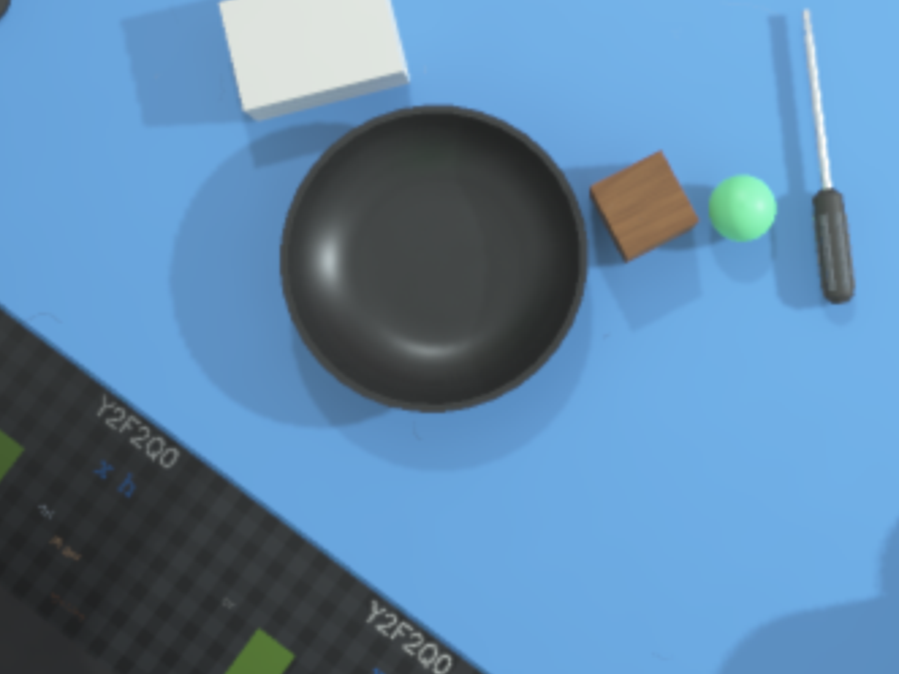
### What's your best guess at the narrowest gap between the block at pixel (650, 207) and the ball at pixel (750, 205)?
6 mm

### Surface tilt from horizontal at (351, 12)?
0°

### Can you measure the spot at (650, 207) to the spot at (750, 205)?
38 mm

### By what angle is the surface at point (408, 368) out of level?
39°

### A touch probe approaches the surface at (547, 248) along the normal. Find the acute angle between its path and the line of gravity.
38°

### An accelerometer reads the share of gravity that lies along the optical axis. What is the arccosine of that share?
6°

